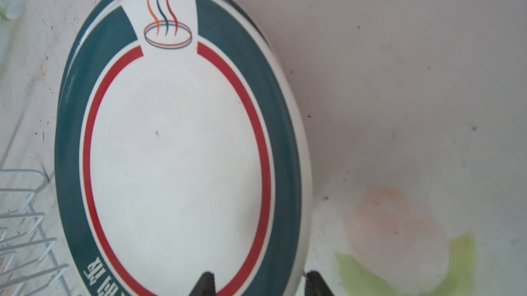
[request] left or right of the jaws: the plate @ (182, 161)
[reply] Should be left.
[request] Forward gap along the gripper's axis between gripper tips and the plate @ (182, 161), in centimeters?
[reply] 5.9 cm forward.
